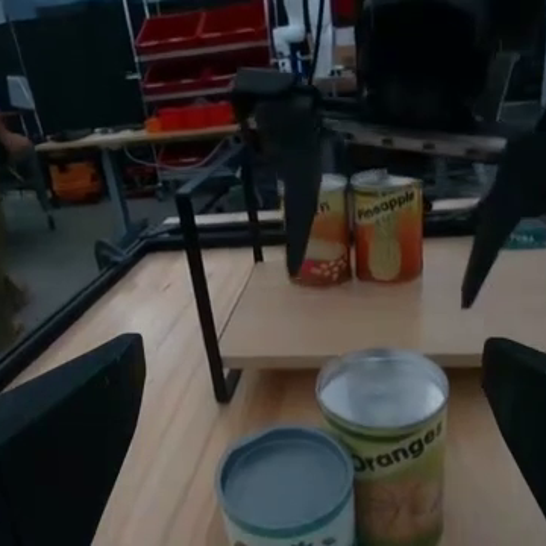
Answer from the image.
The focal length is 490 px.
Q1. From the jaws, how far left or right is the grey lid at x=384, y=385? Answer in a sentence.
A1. Seen from the wrist camera, the grey lid at x=384, y=385 is offset from the fingertips by 0.044 m to the right.

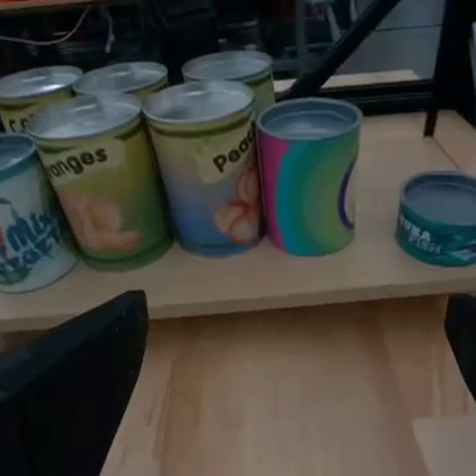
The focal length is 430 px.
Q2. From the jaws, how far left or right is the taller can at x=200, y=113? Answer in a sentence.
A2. Seen from the wrist camera, the taller can at x=200, y=113 is offset from the fingertips by 0.051 m to the left.

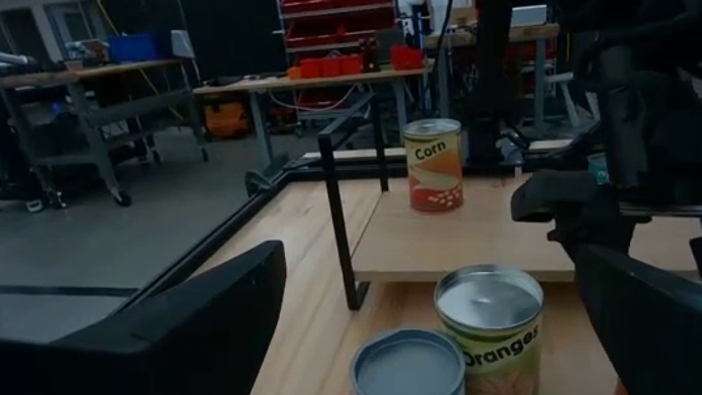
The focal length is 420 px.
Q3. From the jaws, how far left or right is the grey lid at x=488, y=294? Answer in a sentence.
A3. Seen from the wrist camera, the grey lid at x=488, y=294 is offset from the fingertips by 0.044 m to the right.

